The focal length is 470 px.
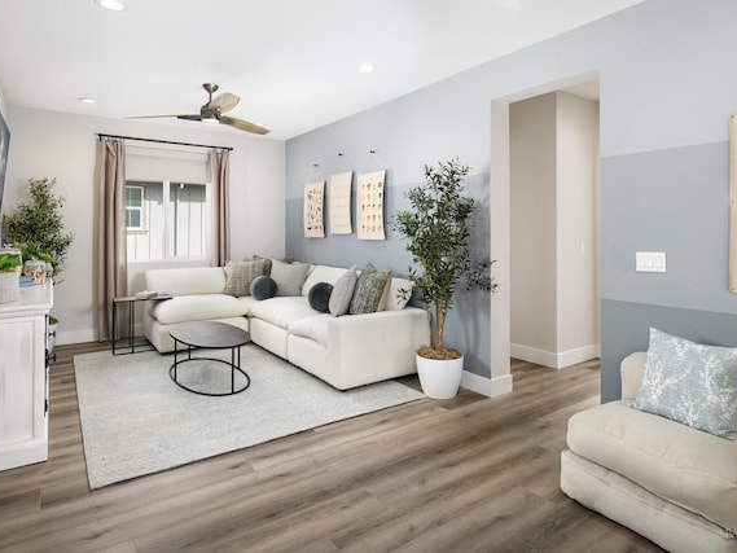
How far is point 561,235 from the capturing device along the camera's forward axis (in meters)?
4.71

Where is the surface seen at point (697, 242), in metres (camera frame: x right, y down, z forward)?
(1.77, -0.18, 2.59)

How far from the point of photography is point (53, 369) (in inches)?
172

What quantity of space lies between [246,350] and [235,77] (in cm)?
277

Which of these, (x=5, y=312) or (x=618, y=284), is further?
(x=618, y=284)

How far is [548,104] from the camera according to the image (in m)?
4.65

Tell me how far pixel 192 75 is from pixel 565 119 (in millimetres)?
3516

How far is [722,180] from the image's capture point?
2.47 m

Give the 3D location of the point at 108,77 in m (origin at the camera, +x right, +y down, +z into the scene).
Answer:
(-2.27, -1.74, 4.06)

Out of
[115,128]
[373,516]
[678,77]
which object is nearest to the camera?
[373,516]

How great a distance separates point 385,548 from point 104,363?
3.74 m

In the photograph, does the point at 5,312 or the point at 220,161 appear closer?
the point at 5,312

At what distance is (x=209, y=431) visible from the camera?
304 centimetres

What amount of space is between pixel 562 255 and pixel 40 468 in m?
4.50

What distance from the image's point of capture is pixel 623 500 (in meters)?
2.13

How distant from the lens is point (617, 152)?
9.61 feet

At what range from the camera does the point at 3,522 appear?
2.07m

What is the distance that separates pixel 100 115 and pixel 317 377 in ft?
13.2

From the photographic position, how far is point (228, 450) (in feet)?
9.21

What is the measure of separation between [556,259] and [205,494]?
148 inches

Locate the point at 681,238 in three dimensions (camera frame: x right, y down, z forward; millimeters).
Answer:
(1728, -207, 2648)

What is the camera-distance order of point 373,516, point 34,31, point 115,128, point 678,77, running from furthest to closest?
point 115,128
point 34,31
point 678,77
point 373,516

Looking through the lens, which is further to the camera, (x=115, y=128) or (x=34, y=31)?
(x=115, y=128)
